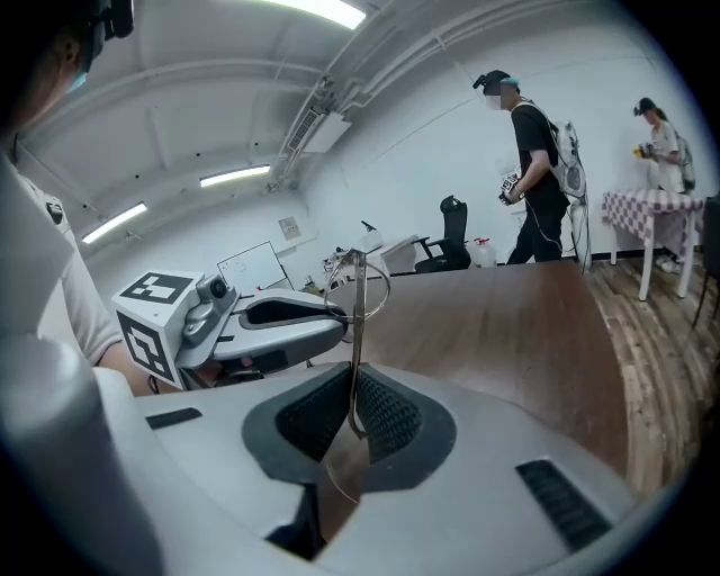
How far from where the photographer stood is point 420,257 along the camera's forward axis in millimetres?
2572

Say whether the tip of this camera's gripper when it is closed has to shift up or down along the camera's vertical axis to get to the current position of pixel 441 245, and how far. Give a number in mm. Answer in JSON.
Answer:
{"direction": "up", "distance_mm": 407}

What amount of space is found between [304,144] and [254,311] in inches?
131.99

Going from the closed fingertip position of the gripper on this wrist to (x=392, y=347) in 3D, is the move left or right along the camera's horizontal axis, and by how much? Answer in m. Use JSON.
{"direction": "right", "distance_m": 0.099}

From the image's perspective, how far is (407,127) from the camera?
1.822m

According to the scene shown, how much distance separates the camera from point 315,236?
4.554 m

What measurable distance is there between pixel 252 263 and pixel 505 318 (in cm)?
384.7

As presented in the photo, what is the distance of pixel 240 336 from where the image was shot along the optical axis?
11.2 centimetres

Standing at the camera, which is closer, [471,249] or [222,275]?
[471,249]

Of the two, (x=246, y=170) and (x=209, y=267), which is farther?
(x=209, y=267)

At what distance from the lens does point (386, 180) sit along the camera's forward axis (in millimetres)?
2460

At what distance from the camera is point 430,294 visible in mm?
572

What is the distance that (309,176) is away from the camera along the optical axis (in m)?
3.700

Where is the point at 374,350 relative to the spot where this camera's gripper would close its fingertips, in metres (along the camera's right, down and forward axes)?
(0.055, 0.126, 0.320)

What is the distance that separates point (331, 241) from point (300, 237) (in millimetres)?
847

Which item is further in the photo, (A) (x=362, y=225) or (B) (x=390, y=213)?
(A) (x=362, y=225)

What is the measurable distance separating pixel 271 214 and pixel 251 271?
5.238 ft

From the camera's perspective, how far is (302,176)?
3817 millimetres

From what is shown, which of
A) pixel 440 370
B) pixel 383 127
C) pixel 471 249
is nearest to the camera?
pixel 440 370

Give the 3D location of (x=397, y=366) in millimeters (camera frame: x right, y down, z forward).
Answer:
(91, 183, 342)

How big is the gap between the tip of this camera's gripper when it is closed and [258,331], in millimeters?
71

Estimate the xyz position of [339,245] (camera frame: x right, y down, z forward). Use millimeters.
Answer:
(-394, -871, 4029)

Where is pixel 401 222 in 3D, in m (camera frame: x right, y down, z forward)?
(0.735, -0.967, 2.618)

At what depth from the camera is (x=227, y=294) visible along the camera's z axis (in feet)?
0.472

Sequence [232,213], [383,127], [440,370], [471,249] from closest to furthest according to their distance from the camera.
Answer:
[440,370] < [471,249] < [383,127] < [232,213]

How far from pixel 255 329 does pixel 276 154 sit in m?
3.887

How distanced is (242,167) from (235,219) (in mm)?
1283
